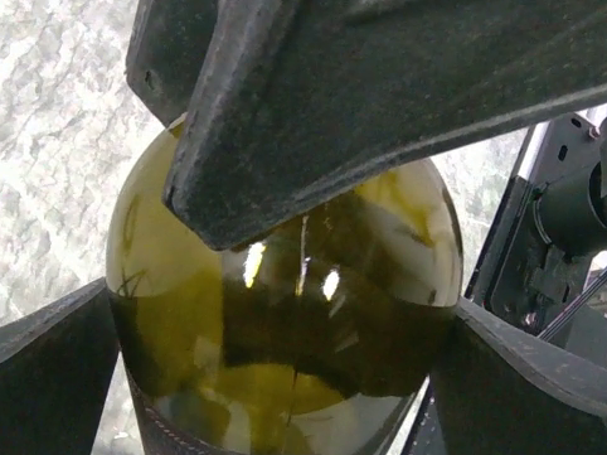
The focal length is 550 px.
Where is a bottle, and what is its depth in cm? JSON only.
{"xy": [285, 330], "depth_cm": 9.1}
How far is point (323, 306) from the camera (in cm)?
9.1
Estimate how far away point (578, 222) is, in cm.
38.6
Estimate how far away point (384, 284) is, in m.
0.094
